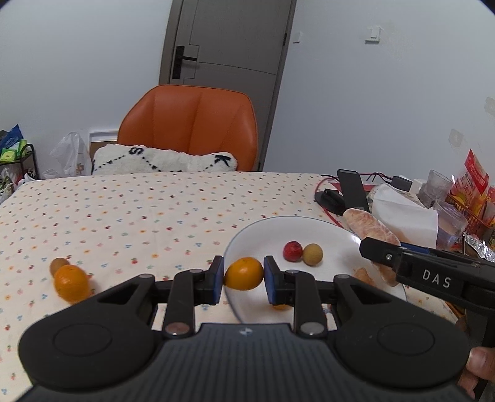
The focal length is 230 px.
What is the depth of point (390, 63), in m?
0.718
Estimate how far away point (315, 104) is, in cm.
125.5
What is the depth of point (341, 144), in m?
1.106
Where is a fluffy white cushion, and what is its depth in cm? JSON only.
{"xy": [112, 158], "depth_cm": 61.7}
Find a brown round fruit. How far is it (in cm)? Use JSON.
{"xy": [312, 253], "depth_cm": 26.2}
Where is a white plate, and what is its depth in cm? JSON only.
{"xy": [267, 236], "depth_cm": 27.3}
